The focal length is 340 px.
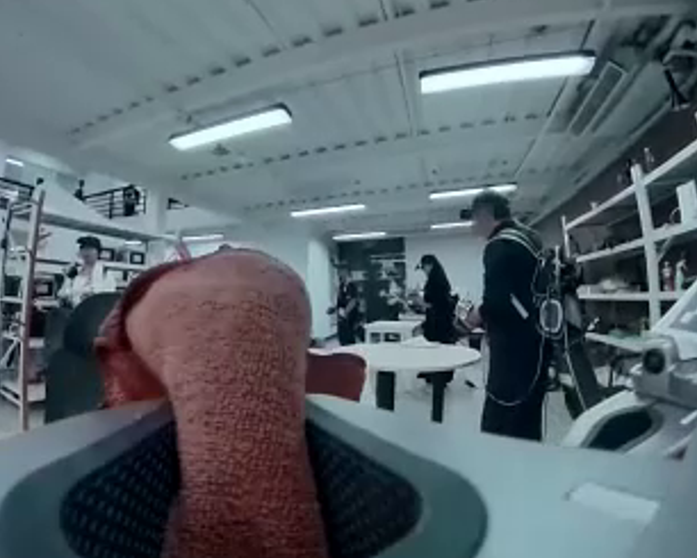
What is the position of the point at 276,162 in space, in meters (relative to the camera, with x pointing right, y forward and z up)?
(-0.870, 4.190, 1.493)

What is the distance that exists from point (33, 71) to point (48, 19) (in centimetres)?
70.3

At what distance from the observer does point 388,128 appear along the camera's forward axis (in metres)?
3.603

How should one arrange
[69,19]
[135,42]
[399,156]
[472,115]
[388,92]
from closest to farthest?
1. [69,19]
2. [135,42]
3. [388,92]
4. [472,115]
5. [399,156]

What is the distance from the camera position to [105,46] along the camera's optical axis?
161.7 centimetres

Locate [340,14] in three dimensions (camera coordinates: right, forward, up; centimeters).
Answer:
(5.7, 184.0, 164.5)

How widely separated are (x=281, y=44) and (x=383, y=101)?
124.5cm

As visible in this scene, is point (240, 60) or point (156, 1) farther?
point (240, 60)

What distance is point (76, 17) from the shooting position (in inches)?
50.12

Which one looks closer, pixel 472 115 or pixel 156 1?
pixel 156 1

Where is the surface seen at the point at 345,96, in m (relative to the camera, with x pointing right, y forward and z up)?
(0.043, 2.862, 1.606)

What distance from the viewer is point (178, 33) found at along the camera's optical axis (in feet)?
5.581

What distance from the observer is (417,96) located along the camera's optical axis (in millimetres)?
2964

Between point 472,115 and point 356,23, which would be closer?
point 356,23

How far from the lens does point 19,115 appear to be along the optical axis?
6.716 feet

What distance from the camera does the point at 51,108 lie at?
2127mm

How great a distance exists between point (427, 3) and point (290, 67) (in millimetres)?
1005

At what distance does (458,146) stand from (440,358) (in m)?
2.773

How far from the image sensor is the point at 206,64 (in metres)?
2.111

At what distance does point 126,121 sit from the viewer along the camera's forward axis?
8.120ft

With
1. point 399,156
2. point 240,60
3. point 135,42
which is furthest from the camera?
point 399,156

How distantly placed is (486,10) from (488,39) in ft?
1.405

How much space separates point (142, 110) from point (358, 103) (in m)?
2.017
